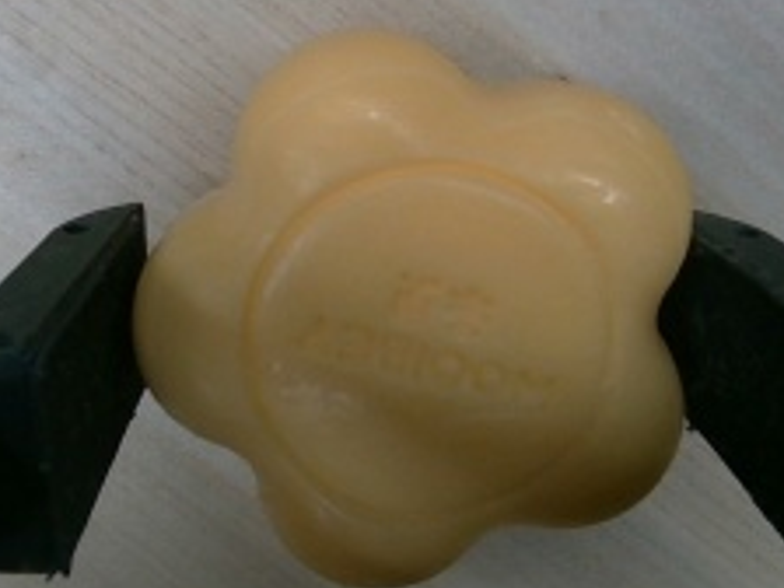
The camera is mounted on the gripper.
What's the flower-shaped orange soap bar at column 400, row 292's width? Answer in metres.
Side to side, the width of the flower-shaped orange soap bar at column 400, row 292 is about 0.051 metres.
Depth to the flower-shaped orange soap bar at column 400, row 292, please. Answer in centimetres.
The flower-shaped orange soap bar at column 400, row 292 is at a depth of 6.8 centimetres.
